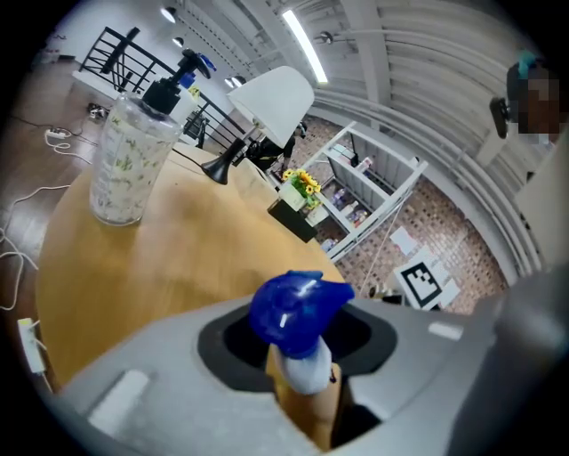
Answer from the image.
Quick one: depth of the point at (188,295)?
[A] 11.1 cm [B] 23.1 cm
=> [A] 11.1 cm
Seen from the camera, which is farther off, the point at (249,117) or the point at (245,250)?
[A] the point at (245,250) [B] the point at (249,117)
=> [B] the point at (249,117)
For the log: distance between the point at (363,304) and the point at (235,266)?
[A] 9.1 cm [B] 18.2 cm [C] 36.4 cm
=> [B] 18.2 cm
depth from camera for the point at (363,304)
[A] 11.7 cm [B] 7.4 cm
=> [B] 7.4 cm
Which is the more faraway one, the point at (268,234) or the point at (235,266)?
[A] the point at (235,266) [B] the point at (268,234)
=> [B] the point at (268,234)
